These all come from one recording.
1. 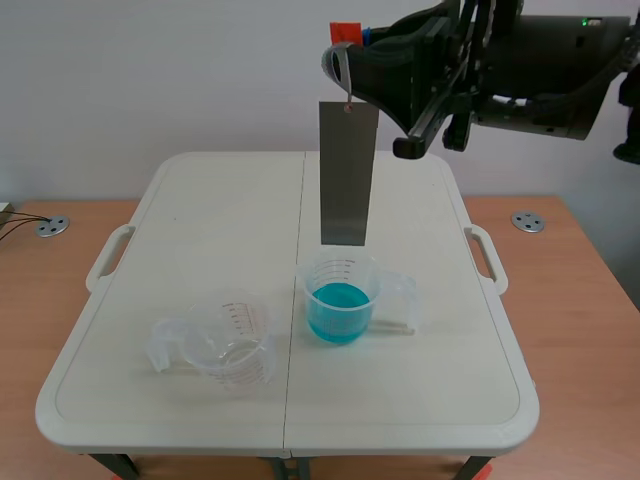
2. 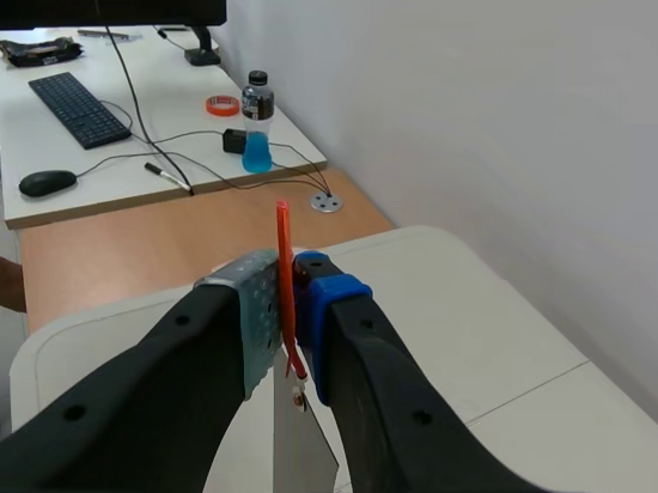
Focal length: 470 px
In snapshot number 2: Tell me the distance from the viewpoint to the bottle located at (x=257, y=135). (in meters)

1.055 m

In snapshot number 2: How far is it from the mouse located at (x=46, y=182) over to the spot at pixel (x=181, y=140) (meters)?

0.325 m

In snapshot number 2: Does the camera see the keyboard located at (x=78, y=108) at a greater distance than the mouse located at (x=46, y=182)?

yes

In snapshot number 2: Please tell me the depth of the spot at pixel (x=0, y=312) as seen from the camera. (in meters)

1.572 m

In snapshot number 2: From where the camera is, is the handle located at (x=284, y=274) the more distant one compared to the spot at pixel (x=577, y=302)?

no

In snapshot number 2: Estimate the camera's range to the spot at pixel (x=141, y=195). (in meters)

0.976 m

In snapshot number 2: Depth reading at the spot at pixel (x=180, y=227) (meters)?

0.928 m

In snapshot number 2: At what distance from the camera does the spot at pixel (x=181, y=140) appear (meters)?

1.155 m

